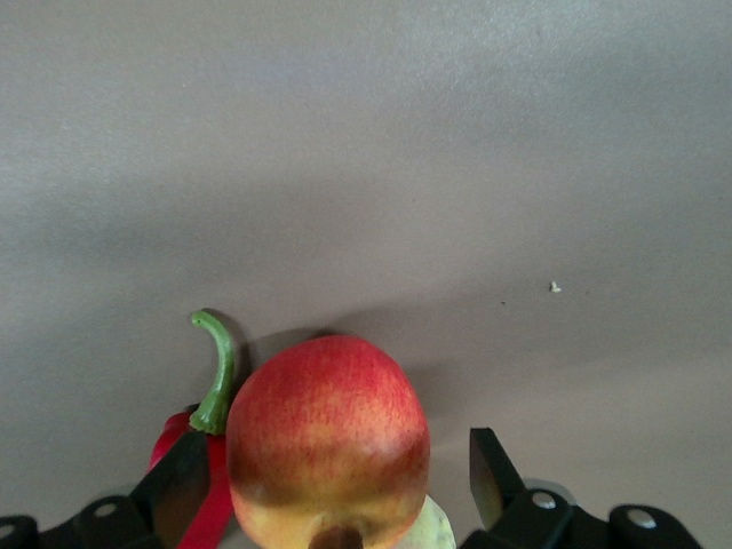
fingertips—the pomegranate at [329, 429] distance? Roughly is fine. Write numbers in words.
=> Three centimetres
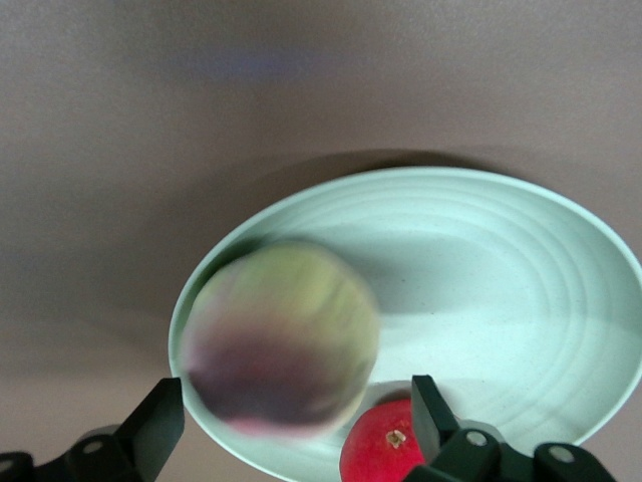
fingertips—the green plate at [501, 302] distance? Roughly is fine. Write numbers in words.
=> Ten centimetres
